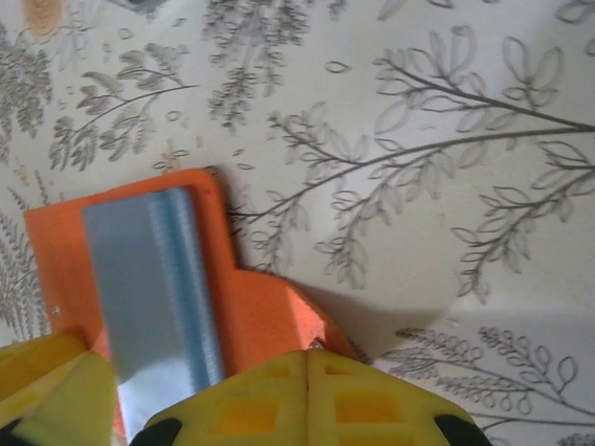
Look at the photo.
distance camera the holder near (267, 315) Roughly 11.2 cm.
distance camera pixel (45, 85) Roughly 18.1 cm.
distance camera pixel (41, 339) Roughly 18.2 cm.
